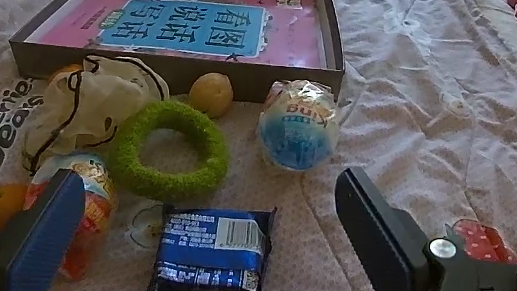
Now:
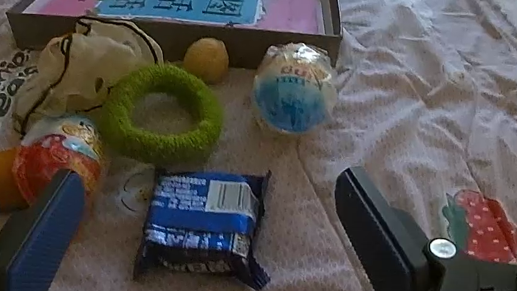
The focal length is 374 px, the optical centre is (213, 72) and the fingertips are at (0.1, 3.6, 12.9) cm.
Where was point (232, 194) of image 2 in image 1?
[240, 232]
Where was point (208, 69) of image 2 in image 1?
[212, 104]
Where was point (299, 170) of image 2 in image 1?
[303, 205]
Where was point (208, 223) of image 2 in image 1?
[218, 260]
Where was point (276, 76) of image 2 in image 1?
[281, 115]
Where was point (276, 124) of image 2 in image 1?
[281, 162]
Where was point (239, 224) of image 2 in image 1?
[248, 261]
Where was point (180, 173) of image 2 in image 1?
[189, 210]
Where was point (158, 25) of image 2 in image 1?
[162, 58]
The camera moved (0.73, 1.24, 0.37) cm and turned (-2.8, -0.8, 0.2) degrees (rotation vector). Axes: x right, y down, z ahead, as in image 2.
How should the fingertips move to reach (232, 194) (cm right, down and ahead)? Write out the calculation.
Same point in image 1: (240, 232)
Lens distortion: too large to triangulate
Depth by eye ≈ 18.4 cm
Right of the camera ≈ 1.0 cm
Down from the camera ≈ 6.2 cm
From the fingertips = (right, down, depth) - fingertips = (1.0, 6.2, 18.4) - (0.1, 3.6, 12.9) = (0.9, 2.6, 5.5) cm
Between the fingers? no
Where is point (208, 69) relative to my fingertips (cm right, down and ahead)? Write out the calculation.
Same point in image 1: (212, 104)
Lens distortion: small
With the camera's turn undone = (212, 104) rotated by (2.8, 0.8, -0.2) degrees = (217, 86)
Parallax in y = 86 - 69 = 17 px
Pixels from centre = 86 - 72 = 14 px
Depth = (focal length * move down - pixels from centre * move ahead) / parallax = (374 * 1.24 - 14 * 0.37) / 17 = (463.76 - 5.18) / 17 = 458.58 / 17 = 27.0 cm
Right of the camera = (x - centre x) * depth / focal length = (208 - 213) * 27.0 / 374 = -0.4 cm
Down from the camera = (y - centre y) * depth / focal length = (69 - 72) * 27.0 / 374 = -0.2 cm
From the fingertips = (right, down, depth) - fingertips = (-0.4, -0.2, 27.0) - (0.1, 3.6, 12.9) = (-0.5, -3.8, 14.1) cm
Between the fingers? no
